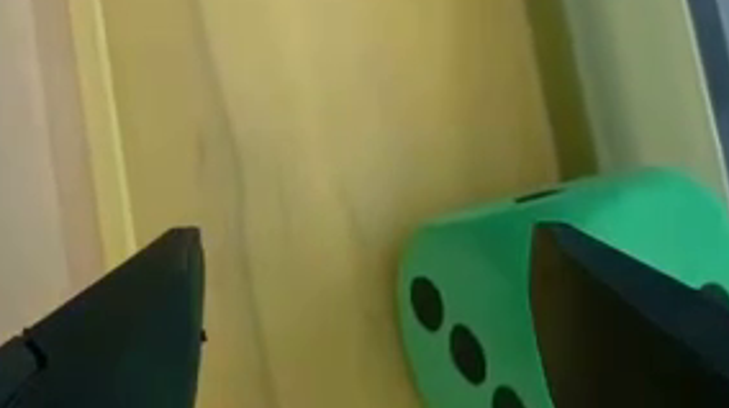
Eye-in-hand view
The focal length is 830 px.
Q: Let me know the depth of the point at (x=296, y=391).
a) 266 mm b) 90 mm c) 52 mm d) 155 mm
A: a) 266 mm
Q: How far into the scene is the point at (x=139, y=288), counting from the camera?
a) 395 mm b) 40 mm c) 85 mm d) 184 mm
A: c) 85 mm
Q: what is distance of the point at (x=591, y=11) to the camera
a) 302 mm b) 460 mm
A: a) 302 mm
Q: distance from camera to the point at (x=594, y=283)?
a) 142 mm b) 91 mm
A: b) 91 mm
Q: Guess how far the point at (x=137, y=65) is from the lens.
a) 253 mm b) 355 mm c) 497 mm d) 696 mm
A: a) 253 mm
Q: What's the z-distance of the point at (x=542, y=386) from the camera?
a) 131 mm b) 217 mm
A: b) 217 mm
